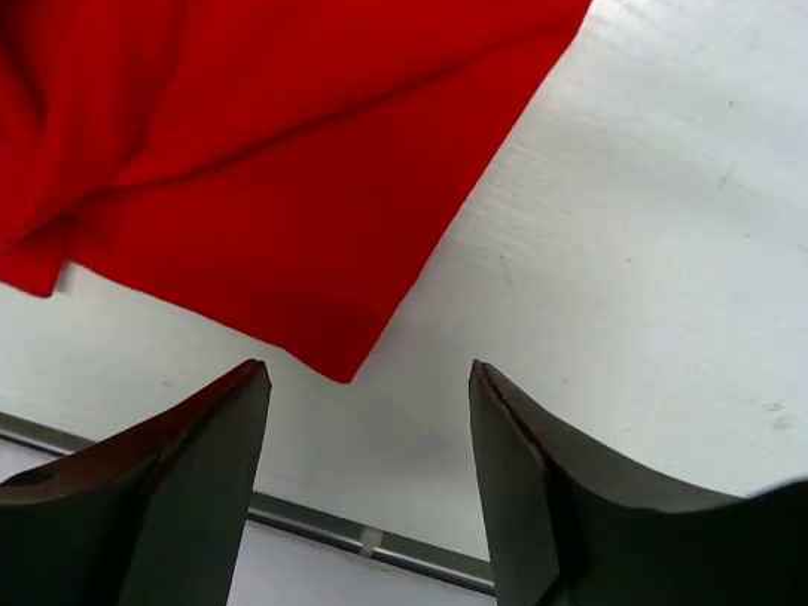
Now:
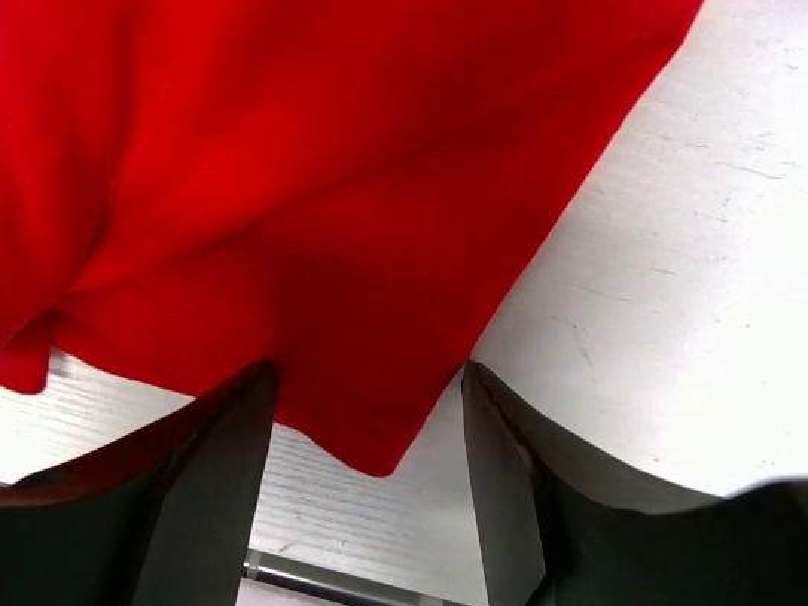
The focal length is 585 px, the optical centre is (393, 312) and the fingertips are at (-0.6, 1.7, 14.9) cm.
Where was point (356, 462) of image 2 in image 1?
[321, 367]
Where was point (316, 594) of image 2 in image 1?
[265, 523]
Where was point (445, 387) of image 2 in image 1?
[399, 306]
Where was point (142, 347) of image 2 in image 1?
[151, 254]
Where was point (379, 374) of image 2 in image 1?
[347, 289]
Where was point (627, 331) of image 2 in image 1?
[543, 263]
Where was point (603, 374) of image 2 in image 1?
[524, 301]
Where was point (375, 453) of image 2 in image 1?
[338, 359]
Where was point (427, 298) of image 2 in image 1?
[391, 224]
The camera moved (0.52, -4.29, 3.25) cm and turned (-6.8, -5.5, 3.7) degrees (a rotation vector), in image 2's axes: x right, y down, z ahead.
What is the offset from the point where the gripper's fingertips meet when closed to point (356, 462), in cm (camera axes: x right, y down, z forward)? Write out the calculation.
In image 1: (321, 367)
Lens distortion: small
Corrected for the turn = (321, 367) rotated by (6.8, 5.5, -3.7) degrees = (379, 300)
Disparity in y = 300 − 462 = -162 px
Pixels from centre = 300 − 312 = -12 px
Depth = (focal length × move down − pixels from centre × move ahead) ÷ disparity = (585 × (-4.29) − (-12) × 3.25) ÷ (-162) = (-2509.65 − (-39)) ÷ (-162) = -2470.65 ÷ (-162) = 15.3 cm
Right of the camera = (x − centre x) × depth ÷ focal length = (356 − 393) × 15.3 ÷ 585 = -1.0 cm
Down from the camera = (y − centre y) × depth ÷ focal length = (462 − 312) × 15.3 ÷ 585 = 3.9 cm
Offset = (right, down, depth) − fingertips = (-1.0, 3.9, 15.3) − (-0.6, 1.7, 14.9) = (-0.4, 2.2, 0.4) cm
Is that point where the fingertips would close? maybe
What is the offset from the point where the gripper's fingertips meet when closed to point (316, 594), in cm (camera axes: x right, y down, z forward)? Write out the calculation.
In image 1: (265, 523)
Lens distortion: small
Corrected for the turn = (265, 523) rotated by (6.8, 5.5, -3.7) degrees = (337, 451)
Disparity in y = 451 − 594 = -143 px
Pixels from centre = 451 − 312 = 139 px
Depth = (focal length × move down − pixels from centre × move ahead) ÷ disparity = (585 × (-4.29) − 139 × 3.25) ÷ (-143) = (-2509.65 − 451.75) ÷ (-143) = -2961.4 ÷ (-143) = 20.7 cm
Right of the camera = (x − centre x) × depth ÷ focal length = (316 − 393) × 20.7 ÷ 585 = -2.7 cm
Down from the camera = (y − centre y) × depth ÷ focal length = (594 − 312) × 20.7 ÷ 585 = 10.0 cm
Offset = (right, down, depth) − fingertips = (-2.7, 10.0, 20.7) − (-0.6, 1.7, 14.9) = (-2.1, 8.3, 5.8) cm
Is that point where the fingertips would close? no
